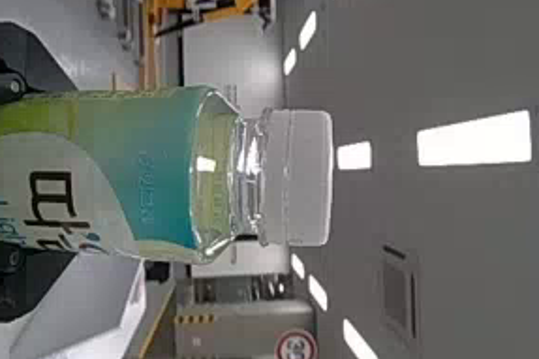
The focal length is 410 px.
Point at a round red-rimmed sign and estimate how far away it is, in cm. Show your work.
Pixel: (297, 348)
Opposite edges: (277, 351), (316, 351)
Size in pixels = 316 − 277 = 39 px
True size ≈ 44.3 cm
Distance = focal length × true size ÷ size in pixels = 410 × 44.3 ÷ 39 = 465.7 cm
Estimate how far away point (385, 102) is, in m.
4.210
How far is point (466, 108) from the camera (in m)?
2.785
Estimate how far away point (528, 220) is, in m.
2.208
